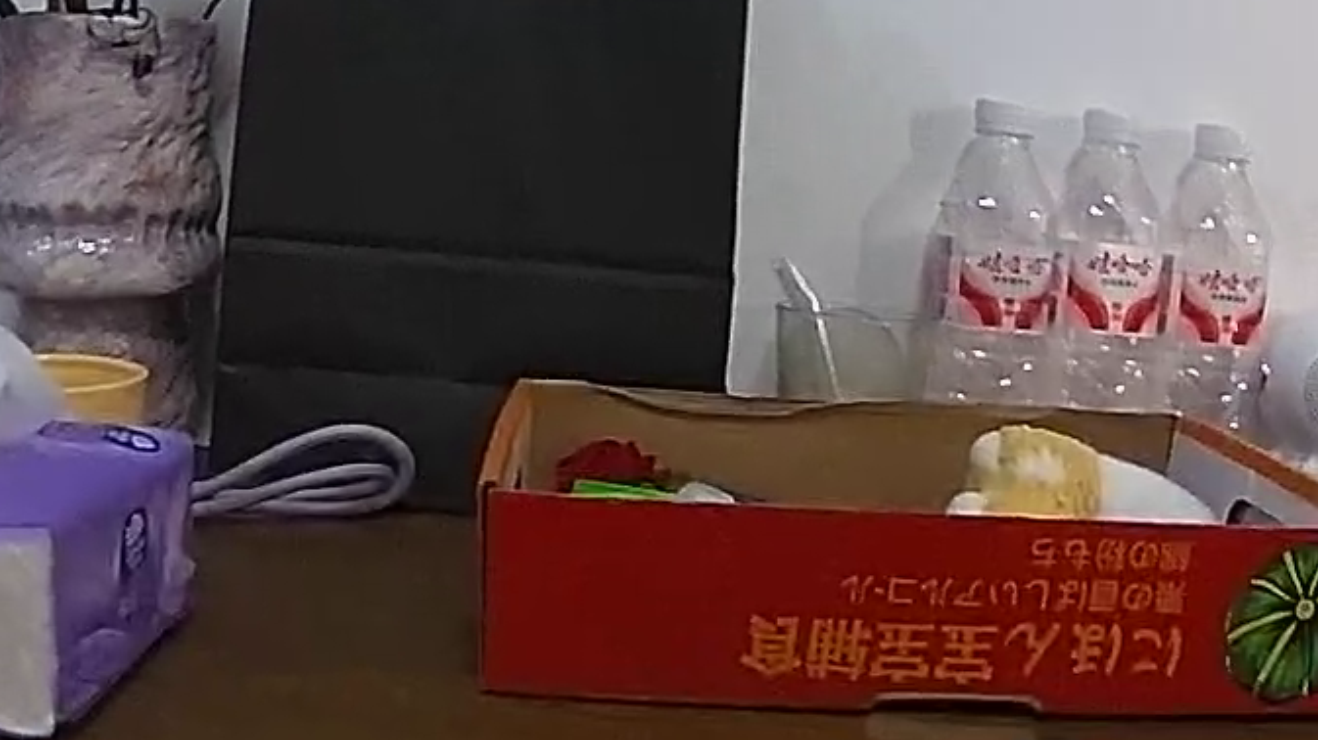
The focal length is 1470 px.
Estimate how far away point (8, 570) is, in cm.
40.4
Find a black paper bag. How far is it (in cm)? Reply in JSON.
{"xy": [486, 163], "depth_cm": 71.6}
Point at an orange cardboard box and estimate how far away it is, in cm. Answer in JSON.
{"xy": [835, 588], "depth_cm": 47.2}
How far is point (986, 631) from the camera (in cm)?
47.3
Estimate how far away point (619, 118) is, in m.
0.705
